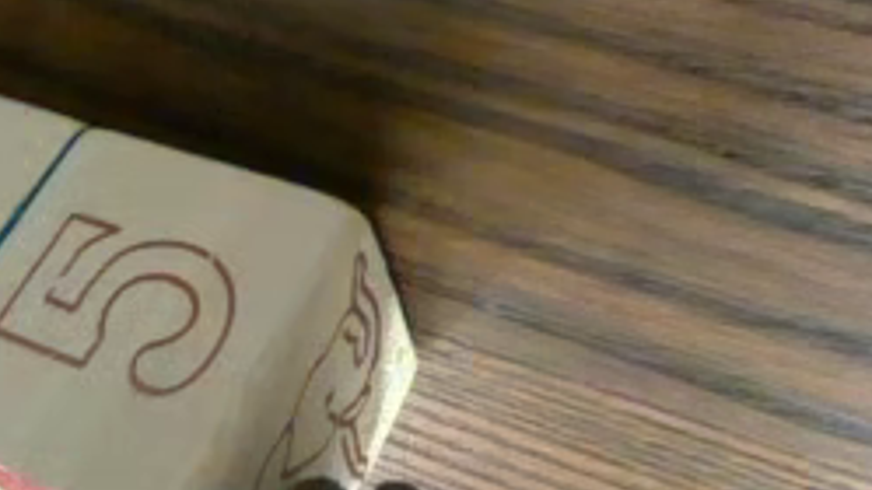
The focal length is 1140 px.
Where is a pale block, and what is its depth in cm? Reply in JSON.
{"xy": [162, 372], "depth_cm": 9.0}
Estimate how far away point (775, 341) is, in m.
0.096
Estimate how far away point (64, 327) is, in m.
0.094
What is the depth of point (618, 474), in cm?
11.2
